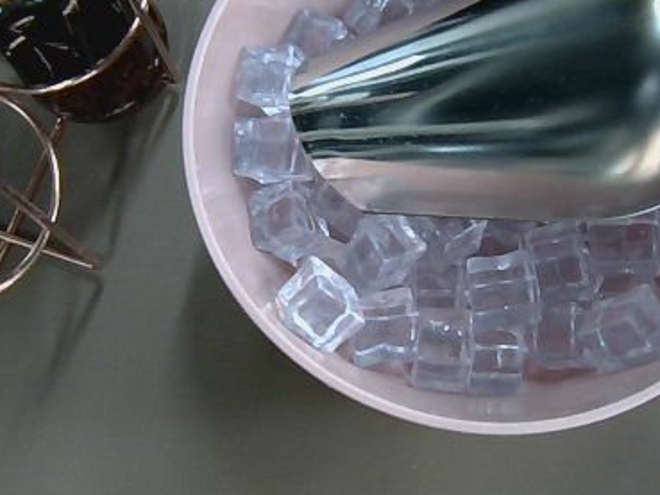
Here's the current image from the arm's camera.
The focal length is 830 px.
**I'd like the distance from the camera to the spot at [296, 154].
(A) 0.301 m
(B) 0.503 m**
A

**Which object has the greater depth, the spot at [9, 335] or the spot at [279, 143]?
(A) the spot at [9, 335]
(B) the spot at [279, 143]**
A

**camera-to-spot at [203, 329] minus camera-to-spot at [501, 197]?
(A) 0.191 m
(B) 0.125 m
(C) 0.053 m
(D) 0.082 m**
D

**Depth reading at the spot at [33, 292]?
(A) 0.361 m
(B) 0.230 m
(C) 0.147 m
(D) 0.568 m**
A

